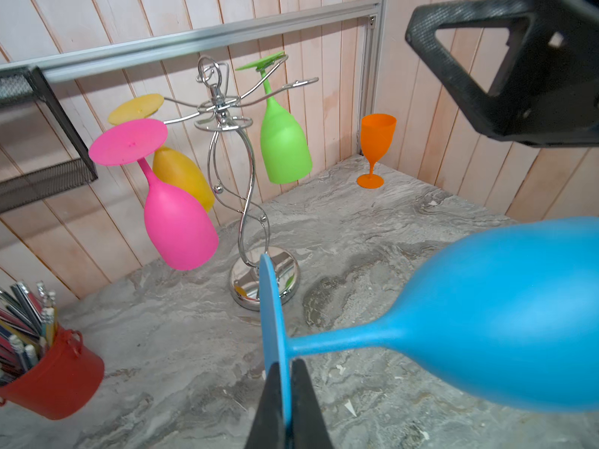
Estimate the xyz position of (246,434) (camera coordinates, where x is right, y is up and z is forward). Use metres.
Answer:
(-0.072, -0.265, 0.329)

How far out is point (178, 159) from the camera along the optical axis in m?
0.38

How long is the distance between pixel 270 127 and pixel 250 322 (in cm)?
31.5

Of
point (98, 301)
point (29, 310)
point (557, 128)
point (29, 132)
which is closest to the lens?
point (557, 128)

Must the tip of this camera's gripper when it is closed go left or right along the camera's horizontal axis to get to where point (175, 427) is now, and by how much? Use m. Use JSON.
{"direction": "left", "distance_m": 0.169}

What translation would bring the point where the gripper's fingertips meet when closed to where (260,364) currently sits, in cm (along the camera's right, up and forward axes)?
(-5.7, -15.6, 30.2)

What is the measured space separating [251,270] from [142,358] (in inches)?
9.16

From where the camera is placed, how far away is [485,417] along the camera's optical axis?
0.33 m

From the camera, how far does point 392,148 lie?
85.0 cm

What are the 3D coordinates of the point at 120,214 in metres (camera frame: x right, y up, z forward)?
(-0.388, 0.019, 0.525)

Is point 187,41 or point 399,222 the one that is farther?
point 399,222

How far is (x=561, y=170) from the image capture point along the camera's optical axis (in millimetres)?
562

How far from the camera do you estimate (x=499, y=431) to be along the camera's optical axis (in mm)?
321

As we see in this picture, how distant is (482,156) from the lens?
66.4 cm

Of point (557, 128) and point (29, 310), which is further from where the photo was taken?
point (29, 310)

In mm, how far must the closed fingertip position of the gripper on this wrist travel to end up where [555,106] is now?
172

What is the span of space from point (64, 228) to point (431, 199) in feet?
2.72

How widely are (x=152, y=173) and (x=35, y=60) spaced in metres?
0.28

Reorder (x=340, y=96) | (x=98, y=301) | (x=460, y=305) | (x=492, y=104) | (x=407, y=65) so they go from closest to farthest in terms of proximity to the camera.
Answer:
1. (x=460, y=305)
2. (x=492, y=104)
3. (x=98, y=301)
4. (x=407, y=65)
5. (x=340, y=96)

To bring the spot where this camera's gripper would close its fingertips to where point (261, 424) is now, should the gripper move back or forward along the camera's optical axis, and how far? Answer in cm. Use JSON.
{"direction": "back", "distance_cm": 2.9}

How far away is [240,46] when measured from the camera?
547 millimetres

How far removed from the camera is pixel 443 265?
100 mm

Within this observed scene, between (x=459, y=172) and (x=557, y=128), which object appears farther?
(x=459, y=172)

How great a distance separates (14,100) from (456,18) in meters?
0.43

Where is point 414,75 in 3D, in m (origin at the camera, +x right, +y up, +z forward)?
(0.309, 0.373, 0.706)

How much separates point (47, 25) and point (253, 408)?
0.61 meters

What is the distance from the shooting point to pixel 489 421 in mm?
328
